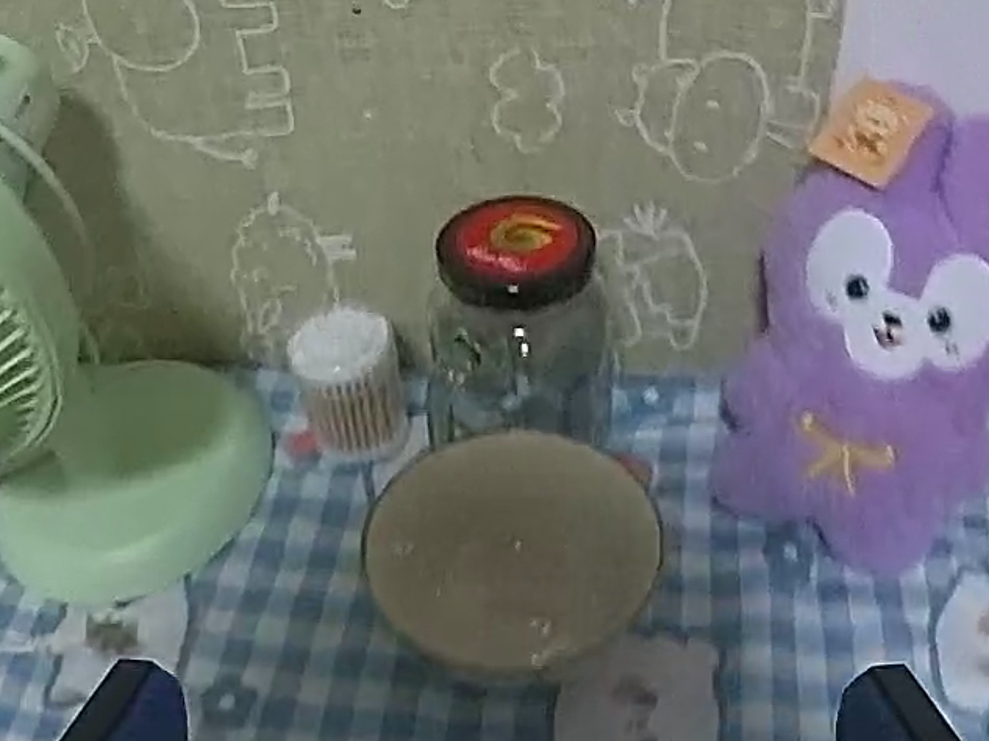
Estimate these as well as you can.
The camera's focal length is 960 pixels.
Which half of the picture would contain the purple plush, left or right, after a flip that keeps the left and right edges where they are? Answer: Right
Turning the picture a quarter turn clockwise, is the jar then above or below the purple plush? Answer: Above
